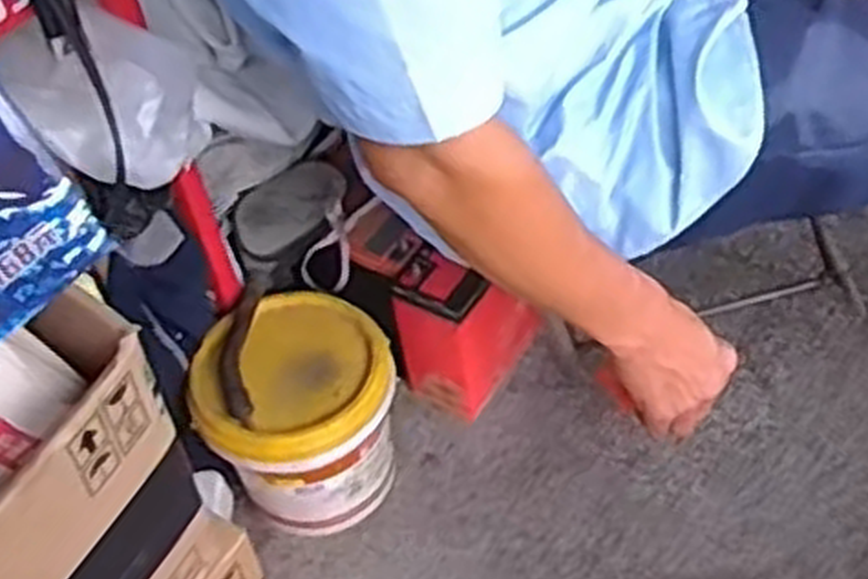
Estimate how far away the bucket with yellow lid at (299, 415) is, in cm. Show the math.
Endpoints: (293, 291), (291, 533)
Real span ≈ 22.0 cm
Span in the image = sqrt((293 - 291)^2 + (533 - 291)^2) = 242 px
Focal length ≈ 1070 px
Distance from the camera = focal length * real span / span in the image = 1070 * 22.0 / 242 = 97.3 cm
